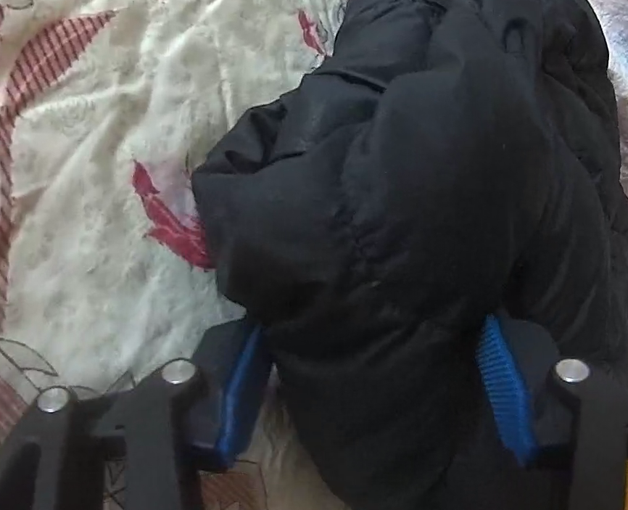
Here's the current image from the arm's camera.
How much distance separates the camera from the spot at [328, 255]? Measured from the camera, the spot at [328, 255] is 98 mm away.
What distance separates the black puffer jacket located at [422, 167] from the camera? The estimated depth of the black puffer jacket located at [422, 167] from the camera is 92 mm.
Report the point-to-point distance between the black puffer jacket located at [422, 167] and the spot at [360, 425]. The straight-line distance between the black puffer jacket located at [422, 167] and the spot at [360, 425] is 68 mm.
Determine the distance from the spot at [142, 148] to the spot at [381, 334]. The actual distance between the spot at [142, 148] and the spot at [381, 334] is close to 75 mm.
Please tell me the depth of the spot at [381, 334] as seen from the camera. The estimated depth of the spot at [381, 334] from the camera is 104 mm.
